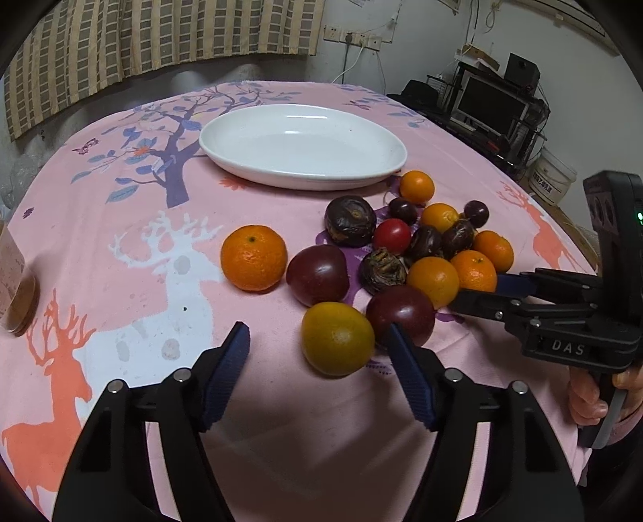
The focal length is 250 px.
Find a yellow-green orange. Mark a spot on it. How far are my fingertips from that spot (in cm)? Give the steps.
Where the fingertips would meet: pixel (317, 328), depth ≈ 13.1 cm
Yellow-green orange: pixel (336, 337), depth ≈ 11.5 cm
Ahead = object depth − fingertip depth = 11.5 − 13.1 = -1.6 cm
Right of the fingertips ≈ 0.9 cm
Down from the fingertips ≈ 0.1 cm
Distance = √(ahead² + right² + down²) = √((-1.6)² + 0.9² + 0.1²) = 1.8 cm
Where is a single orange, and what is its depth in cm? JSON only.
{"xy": [253, 257], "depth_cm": 14.3}
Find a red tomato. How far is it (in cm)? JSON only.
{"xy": [392, 236], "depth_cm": 18.1}
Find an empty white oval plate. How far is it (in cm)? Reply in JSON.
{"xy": [301, 146], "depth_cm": 30.0}
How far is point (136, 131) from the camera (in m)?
0.307
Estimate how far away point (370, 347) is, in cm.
12.0
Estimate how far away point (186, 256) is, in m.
0.169
